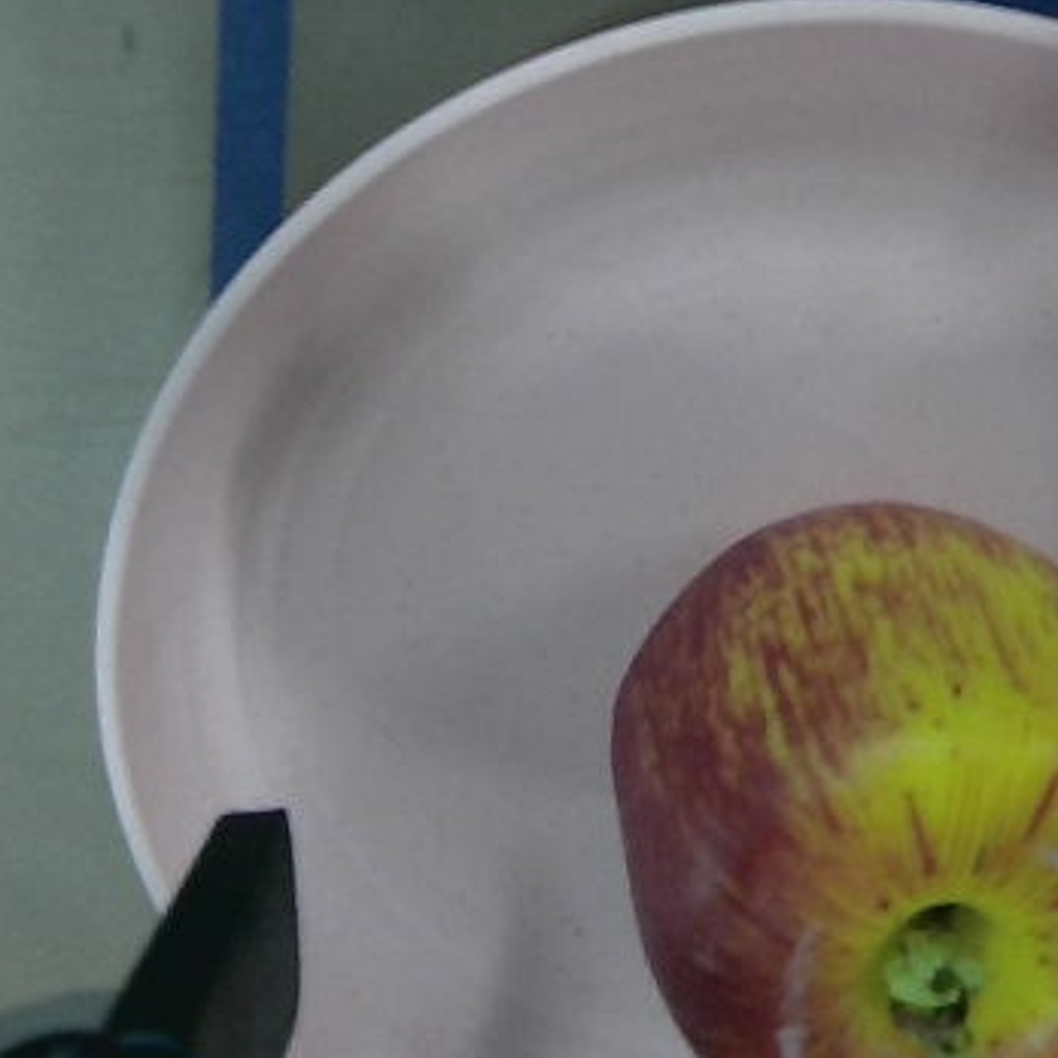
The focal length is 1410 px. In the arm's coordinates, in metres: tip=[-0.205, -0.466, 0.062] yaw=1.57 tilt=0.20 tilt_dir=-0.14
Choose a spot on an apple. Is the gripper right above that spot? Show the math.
Apple: at (919, 782)
Where the gripper would land: (712, 838)
Gap right in the picture: about 0.021 m
Gap up in the picture: about 0.014 m
Picture right, in the arm's axes = (cos(yaw), sin(yaw)) = (cos(1.57), sin(1.57)) = (0.001, 1.000)
Picture up, in the arm's axes = (-sin(yaw), cos(yaw)) = (-1.000, 0.001)
Move = gap right * picture right + gap up * picture up = 0.021 * (0.001, 1.000) + 0.014 * (-1.000, 0.001) = (-0.014, 0.021) m
New position = tip + move = (-0.205, -0.466) + (-0.014, 0.021) = (-0.219, -0.445) m
Length of the move = sqrt((-0.014)^2 + 0.021^2) = 0.025 m
Lined up (within 0.02 m)? 0.025 >= 0.02, so no
